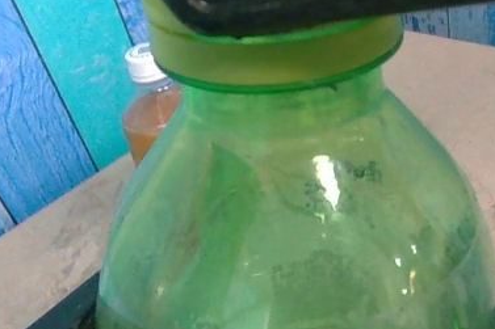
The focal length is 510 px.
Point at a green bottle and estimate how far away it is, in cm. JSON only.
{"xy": [300, 264], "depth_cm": 5.8}
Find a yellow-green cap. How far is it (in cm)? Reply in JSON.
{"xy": [309, 57], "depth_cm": 5.7}
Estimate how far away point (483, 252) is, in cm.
6.9
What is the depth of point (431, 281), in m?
0.061
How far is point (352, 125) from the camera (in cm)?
6.5
